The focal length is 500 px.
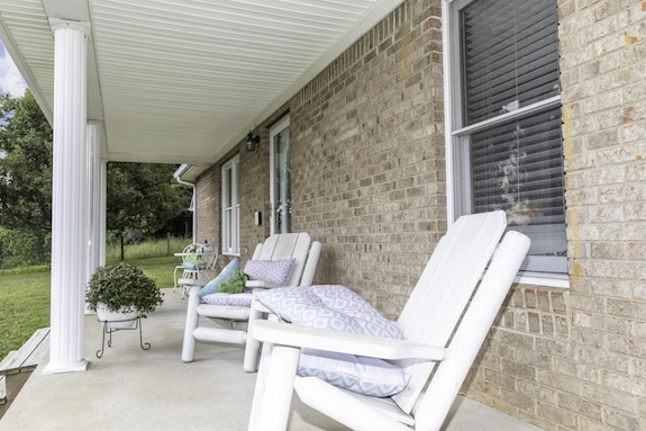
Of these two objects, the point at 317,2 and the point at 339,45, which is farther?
the point at 339,45

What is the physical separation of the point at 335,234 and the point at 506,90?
2041 mm

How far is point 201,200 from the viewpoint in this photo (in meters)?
11.4

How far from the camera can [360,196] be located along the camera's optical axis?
384 centimetres

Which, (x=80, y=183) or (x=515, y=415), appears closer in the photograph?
(x=515, y=415)

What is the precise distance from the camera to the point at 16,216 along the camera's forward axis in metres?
14.6

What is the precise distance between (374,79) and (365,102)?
0.65ft

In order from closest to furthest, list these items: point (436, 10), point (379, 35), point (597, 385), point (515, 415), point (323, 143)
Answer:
point (597, 385) < point (515, 415) < point (436, 10) < point (379, 35) < point (323, 143)

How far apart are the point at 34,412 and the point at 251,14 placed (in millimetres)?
2841

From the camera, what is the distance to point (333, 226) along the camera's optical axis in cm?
433

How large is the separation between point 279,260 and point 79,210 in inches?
59.3

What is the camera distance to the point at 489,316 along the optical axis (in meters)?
1.50

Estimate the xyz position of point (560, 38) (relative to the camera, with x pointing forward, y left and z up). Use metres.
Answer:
(2.20, -1.04, 0.77)

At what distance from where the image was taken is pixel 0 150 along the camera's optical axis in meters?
15.6

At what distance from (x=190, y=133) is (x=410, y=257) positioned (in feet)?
17.3

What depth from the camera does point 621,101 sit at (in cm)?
190

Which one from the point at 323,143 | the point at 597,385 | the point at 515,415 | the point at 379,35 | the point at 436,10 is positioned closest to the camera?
the point at 597,385

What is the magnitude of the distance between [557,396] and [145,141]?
735 centimetres

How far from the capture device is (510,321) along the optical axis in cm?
243

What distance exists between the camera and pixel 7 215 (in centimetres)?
1448

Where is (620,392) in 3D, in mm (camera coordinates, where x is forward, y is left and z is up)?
(1877, -1115, -661)

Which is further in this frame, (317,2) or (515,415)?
(317,2)

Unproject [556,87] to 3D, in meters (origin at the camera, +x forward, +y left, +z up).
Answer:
(2.31, -1.08, 0.59)
